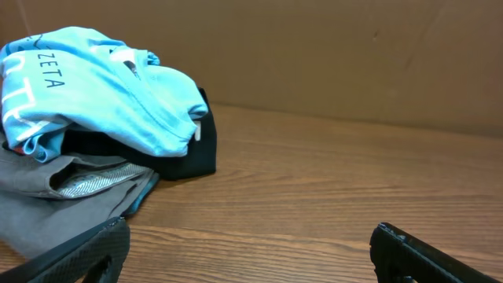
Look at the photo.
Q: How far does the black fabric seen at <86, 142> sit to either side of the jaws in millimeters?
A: Just about 186mm to the left.
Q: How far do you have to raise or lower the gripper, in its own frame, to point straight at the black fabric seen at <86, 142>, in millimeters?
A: The gripper should go 53mm down.
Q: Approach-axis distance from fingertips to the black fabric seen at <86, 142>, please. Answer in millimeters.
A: The black fabric seen at <86, 142>: 183mm.
